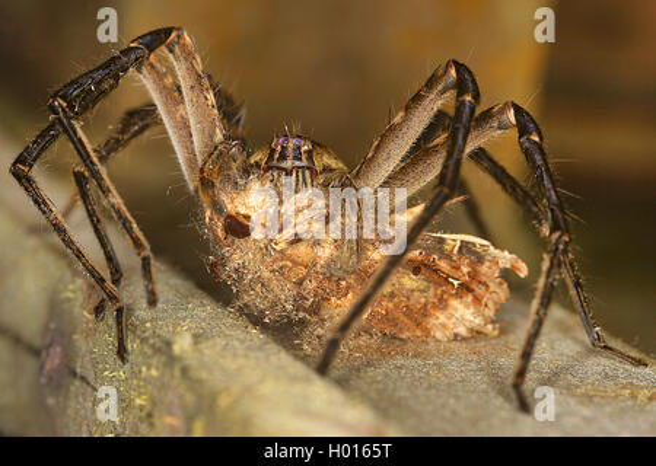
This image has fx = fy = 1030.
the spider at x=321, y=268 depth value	11.7 cm
